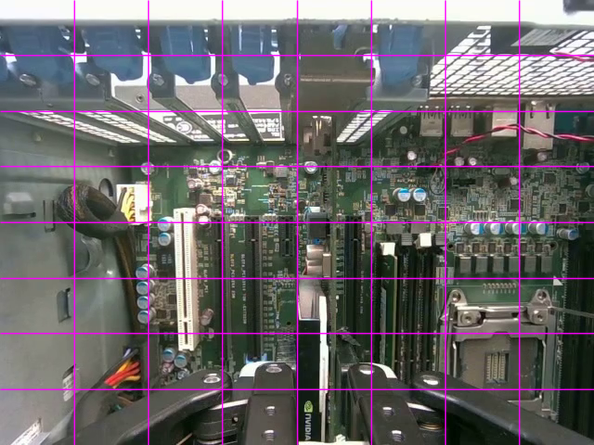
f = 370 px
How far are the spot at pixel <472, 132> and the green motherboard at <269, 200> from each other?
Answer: 12.6 centimetres
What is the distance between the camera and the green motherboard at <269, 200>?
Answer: 22.7 centimetres
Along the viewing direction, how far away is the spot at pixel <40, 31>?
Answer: 9.7 centimetres
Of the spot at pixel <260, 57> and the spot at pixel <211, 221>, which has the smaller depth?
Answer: the spot at pixel <260, 57>
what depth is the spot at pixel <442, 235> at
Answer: 21.5 centimetres
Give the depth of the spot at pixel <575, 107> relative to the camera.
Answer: 21.1 centimetres
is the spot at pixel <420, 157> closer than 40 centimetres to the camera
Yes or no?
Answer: yes
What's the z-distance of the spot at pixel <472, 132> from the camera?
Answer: 21.0 centimetres
